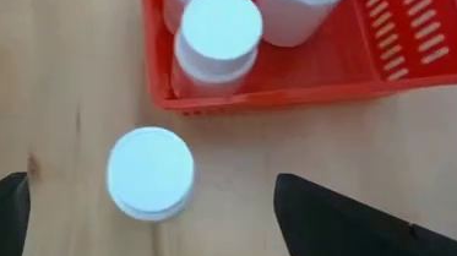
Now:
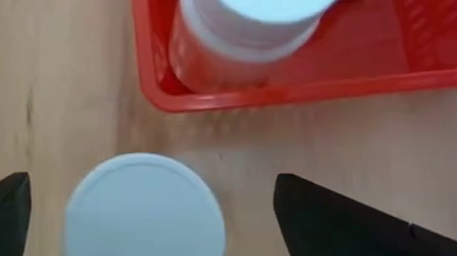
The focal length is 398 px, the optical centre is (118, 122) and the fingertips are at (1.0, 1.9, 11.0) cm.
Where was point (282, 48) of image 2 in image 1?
[232, 73]
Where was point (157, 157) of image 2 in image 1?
[158, 128]
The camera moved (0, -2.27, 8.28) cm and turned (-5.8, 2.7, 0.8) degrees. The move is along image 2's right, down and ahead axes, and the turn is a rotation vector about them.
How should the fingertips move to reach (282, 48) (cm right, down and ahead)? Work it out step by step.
Same point in image 1: (232, 73)
Lens distortion: small
Corrected for the turn = (232, 73) rotated by (5.8, -2.7, -0.8) degrees = (213, 31)
Shift in x = 213 - 282 = -69 px
Pixels from centre = 213 - 118 = 95 px
Depth = (focal length * move right - pixels from centre * move ahead) / shift = (398 * 0 - 95 * 8.28) / (-69) = (0 - 786.6) / (-69) = -786.6 / (-69) = 11.4 cm
Right of the camera = (x - centre x) * depth / focal length = (282 - 118) * 11.4 / 398 = 4.7 cm
Down from the camera = (y - centre y) * depth / focal length = (48 - 122) * 11.4 / 398 = -2.1 cm
Offset = (right, down, depth) - fingertips = (4.7, -2.1, 11.4) - (1.0, 1.9, 11.0) = (3.7, -4.0, 0.4) cm
Between the fingers? no
